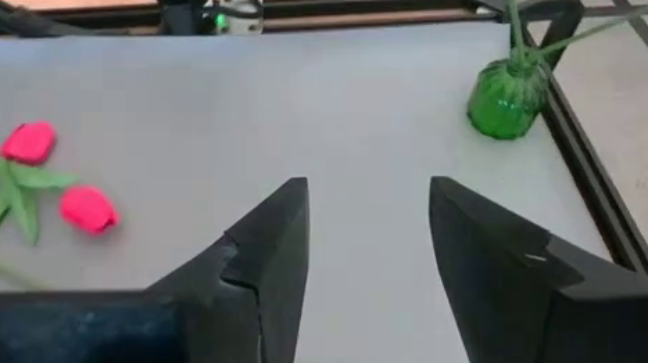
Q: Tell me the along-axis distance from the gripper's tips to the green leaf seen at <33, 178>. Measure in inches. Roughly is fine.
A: It's 9 in.
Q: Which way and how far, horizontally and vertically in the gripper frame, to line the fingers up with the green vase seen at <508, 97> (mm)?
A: Move 152 mm to the right and 67 mm down.
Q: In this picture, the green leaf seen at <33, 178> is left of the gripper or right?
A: Going by the photo, left.
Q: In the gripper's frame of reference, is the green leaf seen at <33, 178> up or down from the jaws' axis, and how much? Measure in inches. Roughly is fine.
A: The gripper's vertical error to the green leaf seen at <33, 178>, expressed in its own frame, is 5 in down.
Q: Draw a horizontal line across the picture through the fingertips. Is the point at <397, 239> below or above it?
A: In the picture, the point at <397, 239> is below the fingertips.
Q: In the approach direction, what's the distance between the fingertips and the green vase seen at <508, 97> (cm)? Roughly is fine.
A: 29 cm.
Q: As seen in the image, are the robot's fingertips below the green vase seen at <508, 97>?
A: Yes.
